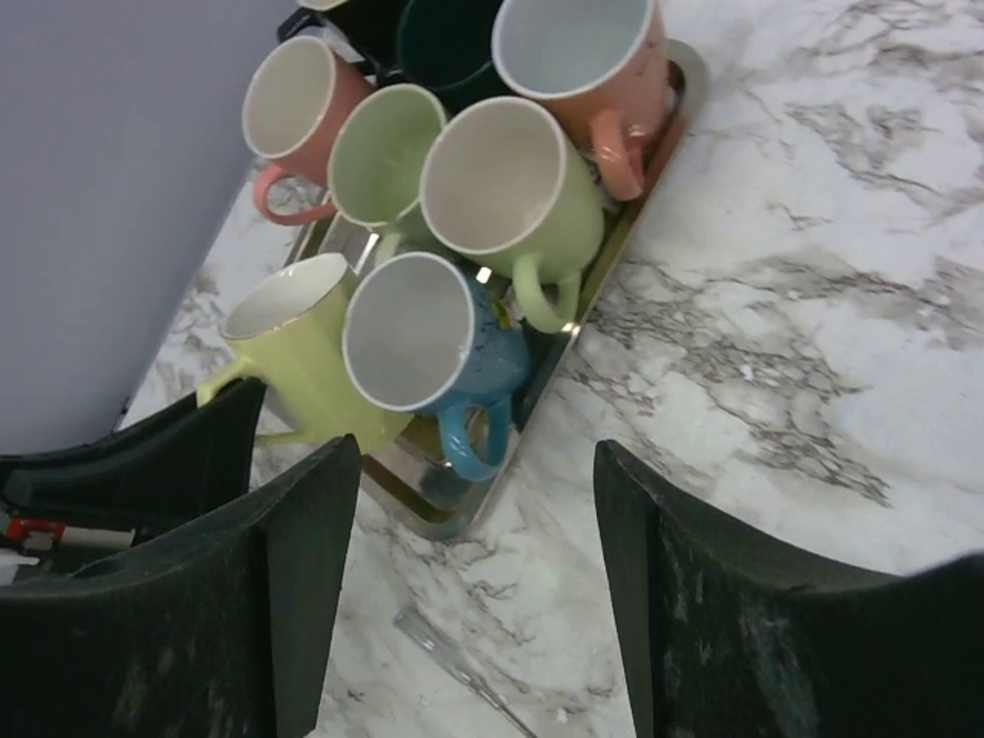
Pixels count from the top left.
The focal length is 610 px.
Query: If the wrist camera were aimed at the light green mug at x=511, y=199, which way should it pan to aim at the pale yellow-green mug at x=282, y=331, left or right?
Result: left
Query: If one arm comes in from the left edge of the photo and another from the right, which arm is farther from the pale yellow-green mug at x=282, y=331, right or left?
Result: right
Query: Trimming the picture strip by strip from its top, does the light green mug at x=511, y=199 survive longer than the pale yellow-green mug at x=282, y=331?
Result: no
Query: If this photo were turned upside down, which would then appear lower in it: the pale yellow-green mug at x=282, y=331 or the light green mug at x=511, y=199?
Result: the light green mug
